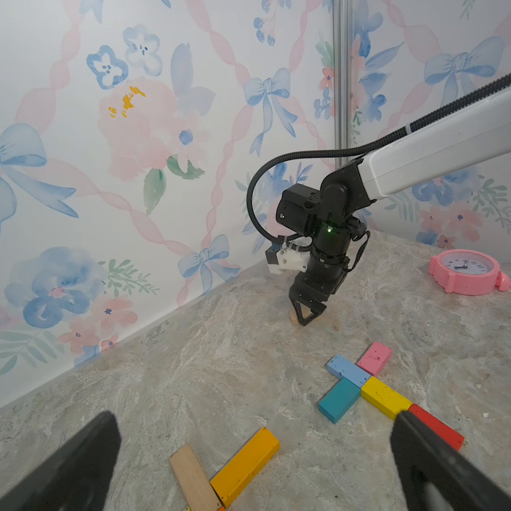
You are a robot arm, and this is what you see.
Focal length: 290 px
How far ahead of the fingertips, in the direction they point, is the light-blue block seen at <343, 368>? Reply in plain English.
Close to 10.3 inches.

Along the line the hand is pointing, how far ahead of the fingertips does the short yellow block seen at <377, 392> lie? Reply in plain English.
It's 8.5 inches.

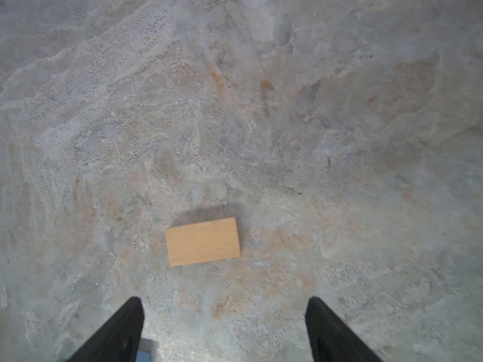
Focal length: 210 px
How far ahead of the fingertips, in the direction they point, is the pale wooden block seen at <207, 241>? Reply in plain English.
Close to 2.8 inches.

